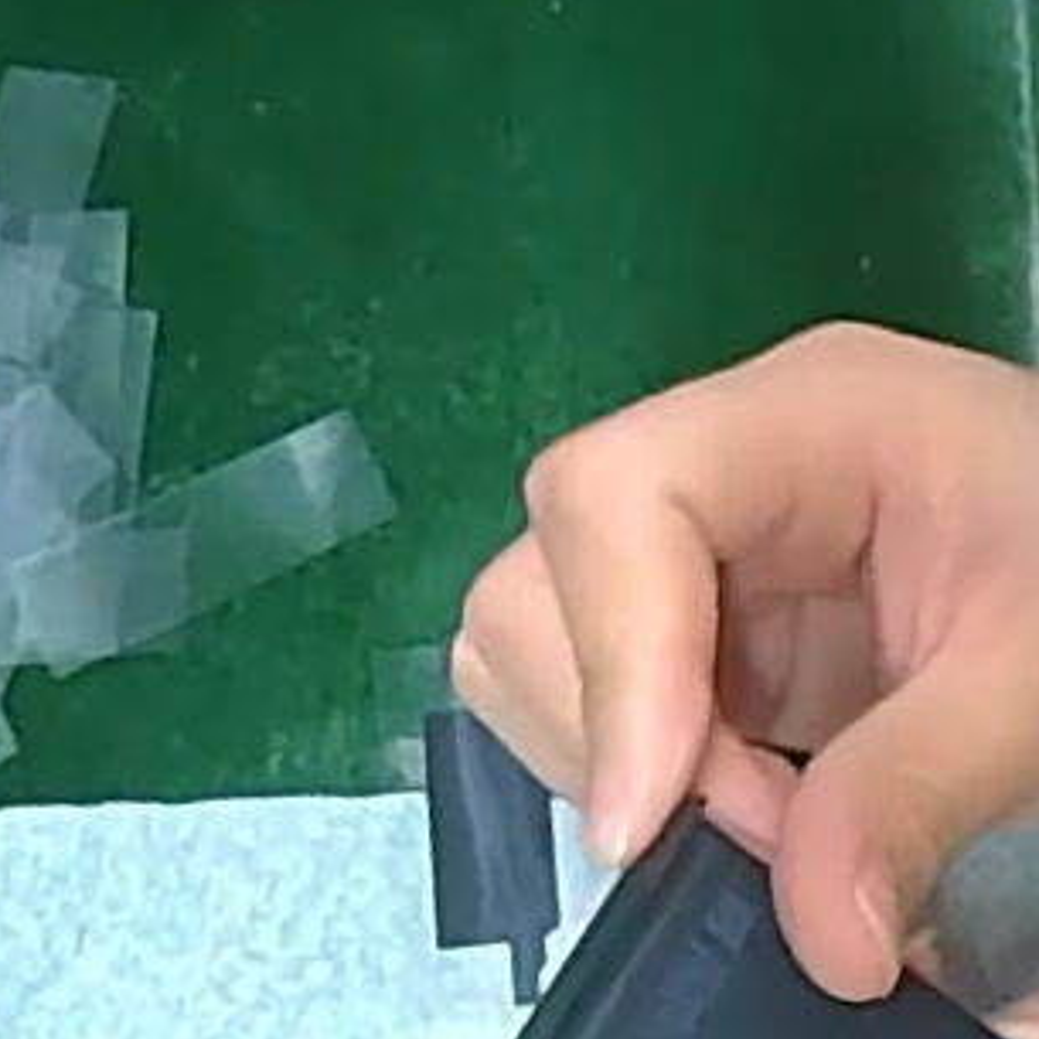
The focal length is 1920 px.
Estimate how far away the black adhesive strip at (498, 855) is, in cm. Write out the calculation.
Edges: (494, 735), (516, 1002)
Physical size ≈ 4.1 cm
Apparent size = sqrt((516 - 494)^2 + (1002 - 735)^2) = 268 px
Distance = focal length * physical size / apparent size = 1920 * 4.1 / 268 = 29.4 cm
